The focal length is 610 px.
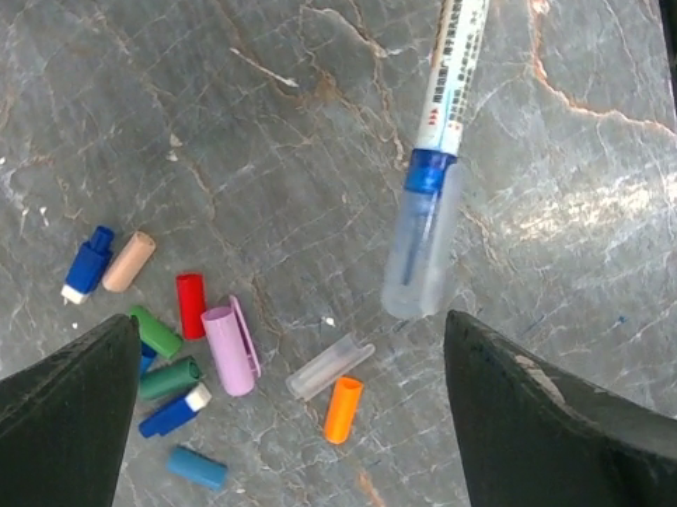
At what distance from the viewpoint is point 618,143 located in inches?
10.08

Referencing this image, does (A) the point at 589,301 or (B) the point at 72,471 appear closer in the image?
(B) the point at 72,471

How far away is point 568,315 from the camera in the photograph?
0.274 m

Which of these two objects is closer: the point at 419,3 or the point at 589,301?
the point at 419,3

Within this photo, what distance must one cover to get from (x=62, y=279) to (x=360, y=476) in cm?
18.0

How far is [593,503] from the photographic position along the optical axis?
76 mm

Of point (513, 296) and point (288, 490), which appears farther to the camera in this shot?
point (288, 490)

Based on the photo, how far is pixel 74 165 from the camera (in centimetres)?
28.3

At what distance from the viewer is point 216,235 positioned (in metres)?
0.284

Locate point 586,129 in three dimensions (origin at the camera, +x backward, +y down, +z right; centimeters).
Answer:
(-25.6, -5.1, 10.2)

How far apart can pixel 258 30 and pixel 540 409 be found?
21.8 centimetres

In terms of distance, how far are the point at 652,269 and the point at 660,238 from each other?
0.014 meters

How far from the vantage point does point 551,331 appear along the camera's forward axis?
277 mm

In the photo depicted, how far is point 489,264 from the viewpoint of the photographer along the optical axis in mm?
273

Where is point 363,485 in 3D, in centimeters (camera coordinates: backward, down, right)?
(-30.4, 11.6, 1.2)

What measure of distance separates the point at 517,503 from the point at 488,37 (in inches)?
7.94

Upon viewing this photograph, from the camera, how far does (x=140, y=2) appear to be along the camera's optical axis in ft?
0.863

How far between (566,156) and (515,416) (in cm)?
18.4

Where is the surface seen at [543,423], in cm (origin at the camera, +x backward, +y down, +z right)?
(-9.0, 2.5, 2.9)

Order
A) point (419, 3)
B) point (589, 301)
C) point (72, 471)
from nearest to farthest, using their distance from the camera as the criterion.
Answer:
point (72, 471), point (419, 3), point (589, 301)

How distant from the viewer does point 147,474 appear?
0.318 metres

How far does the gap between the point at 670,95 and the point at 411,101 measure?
4.04 inches

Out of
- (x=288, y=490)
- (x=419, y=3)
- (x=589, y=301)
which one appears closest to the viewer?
(x=419, y=3)
